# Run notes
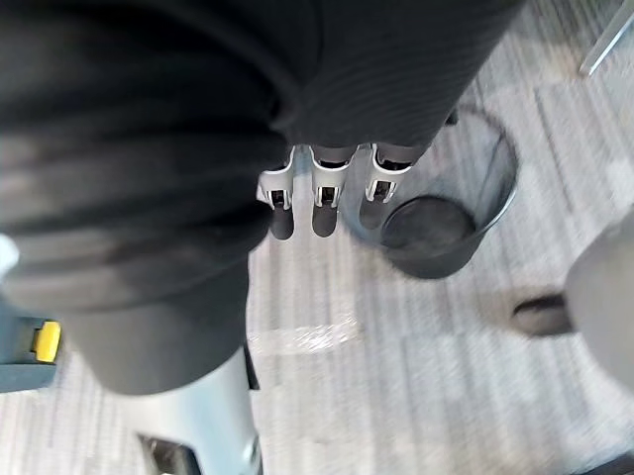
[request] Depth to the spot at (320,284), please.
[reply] 659 mm.
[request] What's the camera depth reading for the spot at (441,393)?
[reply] 524 mm.
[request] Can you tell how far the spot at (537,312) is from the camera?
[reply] 480 mm.
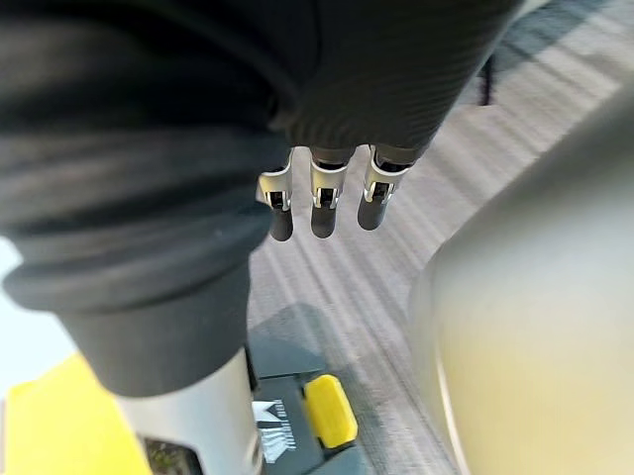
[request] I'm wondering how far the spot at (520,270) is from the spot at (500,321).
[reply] 19 mm.
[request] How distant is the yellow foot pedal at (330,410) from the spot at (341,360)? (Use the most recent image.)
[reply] 100 mm.
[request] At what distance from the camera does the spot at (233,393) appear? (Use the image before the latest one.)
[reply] 66 mm.
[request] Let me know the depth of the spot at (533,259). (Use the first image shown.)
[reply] 511 mm.
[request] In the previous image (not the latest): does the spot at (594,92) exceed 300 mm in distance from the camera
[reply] Yes.
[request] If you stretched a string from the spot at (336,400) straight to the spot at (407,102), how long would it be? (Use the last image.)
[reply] 580 mm.
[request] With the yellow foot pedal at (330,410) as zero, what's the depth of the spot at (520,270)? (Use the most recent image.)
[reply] -442 mm.
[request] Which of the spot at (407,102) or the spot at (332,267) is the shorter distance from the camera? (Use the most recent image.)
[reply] The spot at (407,102).
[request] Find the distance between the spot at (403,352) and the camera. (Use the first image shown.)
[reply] 562 mm.
